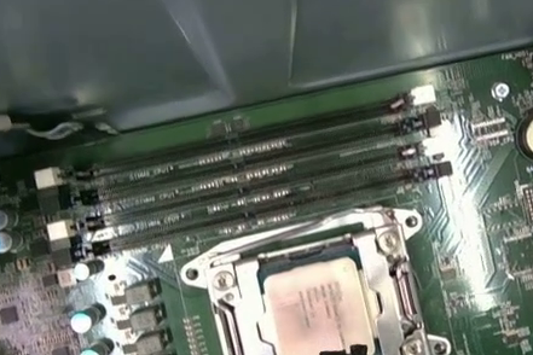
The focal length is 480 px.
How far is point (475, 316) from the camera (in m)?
0.207
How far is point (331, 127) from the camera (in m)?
0.202
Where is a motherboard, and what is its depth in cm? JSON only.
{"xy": [142, 281], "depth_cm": 19.4}
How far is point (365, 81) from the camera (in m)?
0.203
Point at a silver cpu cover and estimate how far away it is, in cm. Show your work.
Location: (297, 292)
Edge pixels: (220, 337), (415, 290)
Apparent size = sqrt((415 - 220)**2 + (337 - 290)**2) = 201 px
Real size ~ 8.2 cm
Distance = focal length * real size / apparent size = 480 * 8.2 / 201 = 19.6 cm
